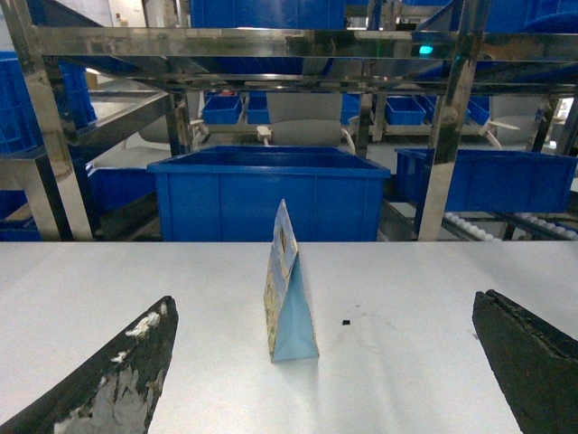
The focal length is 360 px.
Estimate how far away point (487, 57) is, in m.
0.535
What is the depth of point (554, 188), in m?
1.069
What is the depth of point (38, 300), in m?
0.509
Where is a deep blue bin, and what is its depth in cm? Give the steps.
Position in the image: (221, 193)
Opposite edges: (157, 193), (381, 193)
Apparent size = 381 − 157 = 224 px
Physical size ≈ 43.5 cm
Depth = focal length × physical size ÷ apparent size = 360 × 43.5 ÷ 224 = 69.9 cm
